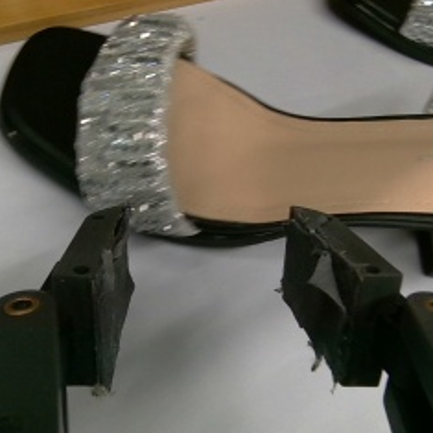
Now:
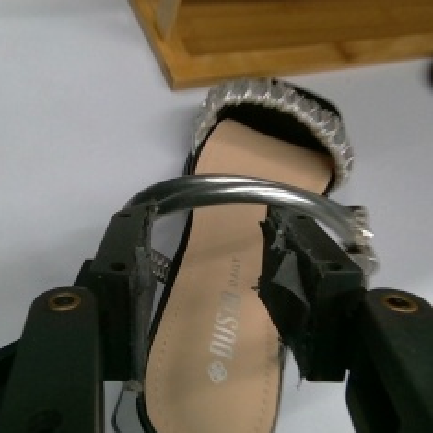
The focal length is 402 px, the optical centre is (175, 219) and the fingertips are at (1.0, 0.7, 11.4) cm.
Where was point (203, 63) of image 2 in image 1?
out of view
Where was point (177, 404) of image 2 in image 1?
out of view
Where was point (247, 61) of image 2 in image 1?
[29, 6]
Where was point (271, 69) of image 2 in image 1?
[70, 12]
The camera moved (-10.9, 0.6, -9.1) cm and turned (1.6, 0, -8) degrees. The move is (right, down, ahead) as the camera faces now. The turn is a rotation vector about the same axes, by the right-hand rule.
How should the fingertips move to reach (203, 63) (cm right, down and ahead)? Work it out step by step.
Match in image 1: out of view, so can't triangulate
Depth ~ 27.8 cm
Right of the camera = (x - centre x) * depth / focal length = (203 - 175) * 27.8 / 402 = 1.9 cm
Down from the camera = (y - centre y) * depth / focal length = (63 - 219) * 27.8 / 402 = -10.8 cm
From the fingertips = (right, down, depth) - fingertips = (1.9, -10.8, 27.8) - (1.0, 0.7, 11.4) = (0.9, -11.5, 16.4) cm
Would closing now pinch that exact spot? no
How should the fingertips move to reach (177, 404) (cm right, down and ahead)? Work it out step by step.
Match in image 1: out of view, so can't triangulate
Depth ~ 16.1 cm
Right of the camera = (x - centre x) * depth / focal length = (177 - 175) * 16.1 / 402 = 0.1 cm
Down from the camera = (y - centre y) * depth / focal length = (404 - 219) * 16.1 / 402 = 7.4 cm
From the fingertips = (right, down, depth) - fingertips = (0.1, 7.4, 16.1) - (1.0, 0.7, 11.4) = (-0.9, 6.7, 4.7) cm
Would closing now pinch that exact spot? no
